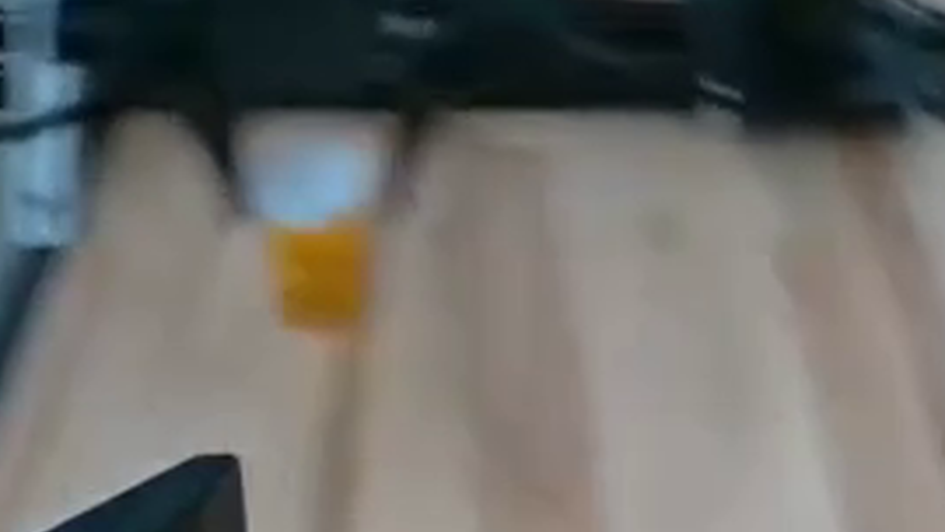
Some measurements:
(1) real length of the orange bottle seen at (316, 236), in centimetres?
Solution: close to 7.8 cm
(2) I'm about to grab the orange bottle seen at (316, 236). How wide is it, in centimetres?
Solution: Best guess: 4.0 cm.
